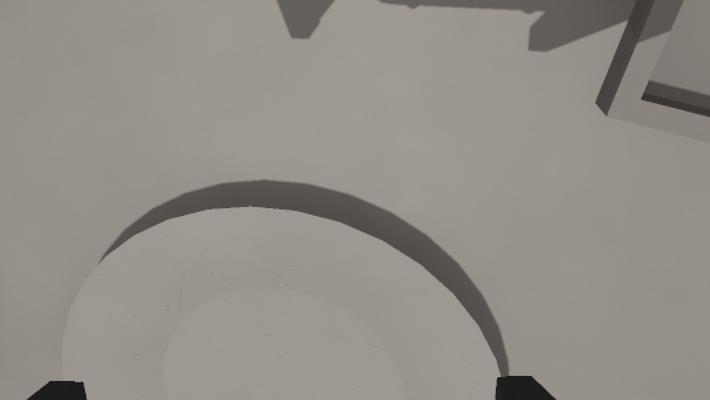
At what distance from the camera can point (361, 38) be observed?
0.688 feet

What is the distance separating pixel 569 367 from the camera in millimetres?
252

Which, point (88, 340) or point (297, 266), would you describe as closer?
point (297, 266)

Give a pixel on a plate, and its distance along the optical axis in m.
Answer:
(273, 329), 0.258 m

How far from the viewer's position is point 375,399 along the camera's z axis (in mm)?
265

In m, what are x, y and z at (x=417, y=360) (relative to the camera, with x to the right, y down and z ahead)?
(0.025, 0.062, 0.249)

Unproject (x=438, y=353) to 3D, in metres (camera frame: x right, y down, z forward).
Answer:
(0.032, 0.058, 0.243)

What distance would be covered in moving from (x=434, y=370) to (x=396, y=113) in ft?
0.333

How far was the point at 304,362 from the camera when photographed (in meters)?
0.262

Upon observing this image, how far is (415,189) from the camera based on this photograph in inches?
9.03

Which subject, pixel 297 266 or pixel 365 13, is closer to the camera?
pixel 365 13

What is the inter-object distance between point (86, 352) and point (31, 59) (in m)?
0.120

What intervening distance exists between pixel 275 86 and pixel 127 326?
119mm

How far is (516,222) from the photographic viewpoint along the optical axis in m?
0.230

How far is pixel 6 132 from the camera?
0.791 feet

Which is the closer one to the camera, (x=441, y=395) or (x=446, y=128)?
(x=446, y=128)

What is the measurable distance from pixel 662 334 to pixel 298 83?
0.164 m

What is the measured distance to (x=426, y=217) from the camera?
0.765 feet
